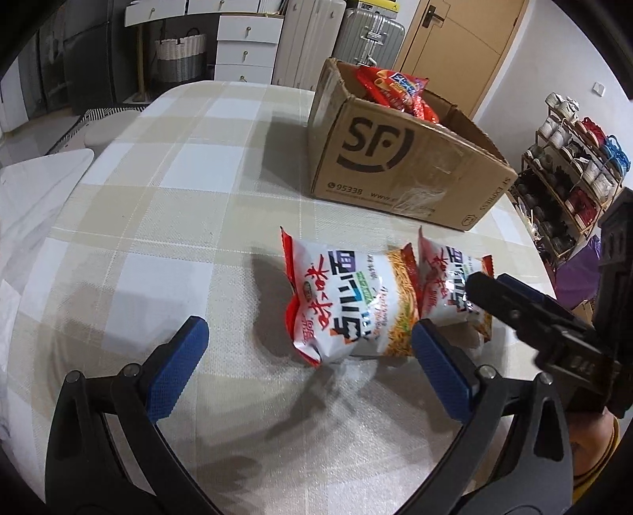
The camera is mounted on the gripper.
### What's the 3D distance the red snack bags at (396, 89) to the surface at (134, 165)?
280 millimetres

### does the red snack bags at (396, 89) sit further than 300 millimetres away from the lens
no

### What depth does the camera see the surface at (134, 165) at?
205 millimetres

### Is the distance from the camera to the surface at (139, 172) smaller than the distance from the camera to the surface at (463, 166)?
no

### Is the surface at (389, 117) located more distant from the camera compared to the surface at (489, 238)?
no

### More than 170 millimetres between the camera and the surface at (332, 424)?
no

